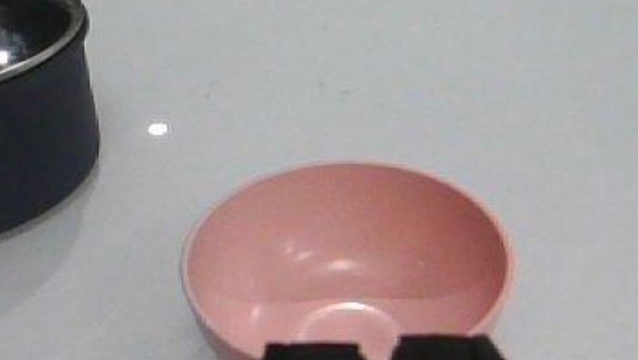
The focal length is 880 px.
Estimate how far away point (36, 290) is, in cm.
43.0
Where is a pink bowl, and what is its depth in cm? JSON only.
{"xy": [369, 256], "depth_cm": 42.3}
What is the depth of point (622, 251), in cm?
45.8
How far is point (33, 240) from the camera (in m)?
0.46
